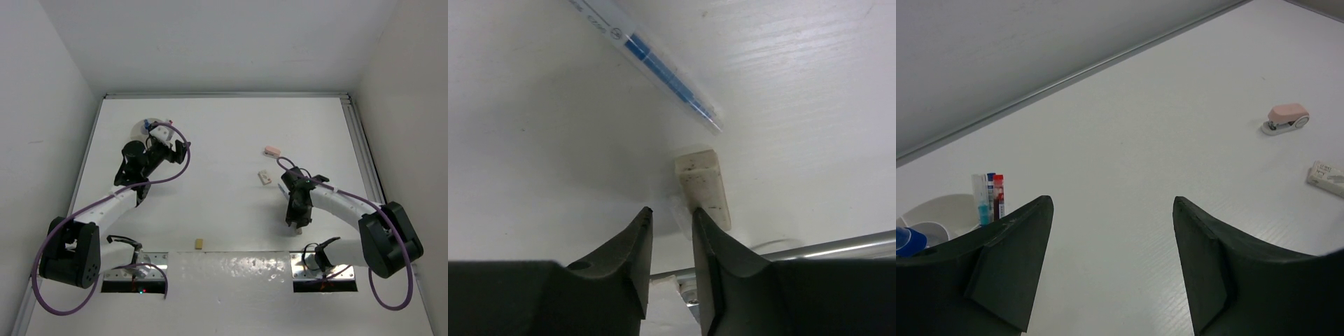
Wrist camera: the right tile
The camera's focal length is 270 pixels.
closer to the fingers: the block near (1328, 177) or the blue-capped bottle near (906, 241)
blue-capped bottle

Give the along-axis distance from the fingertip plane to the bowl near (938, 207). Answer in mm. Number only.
69

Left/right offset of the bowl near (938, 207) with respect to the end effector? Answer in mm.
187 left

